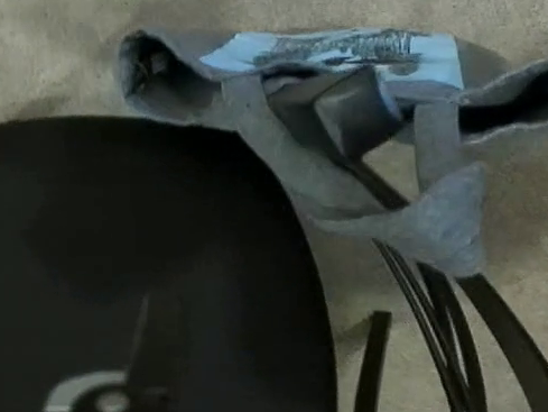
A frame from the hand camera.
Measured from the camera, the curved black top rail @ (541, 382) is 33.3 cm away.
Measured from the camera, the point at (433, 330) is 49.5 cm away.
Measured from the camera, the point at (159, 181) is 73.1 cm away.
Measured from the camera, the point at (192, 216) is 73.3 cm away.
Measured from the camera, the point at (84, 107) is 117.8 cm away.
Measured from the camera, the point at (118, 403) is 11.4 cm away.
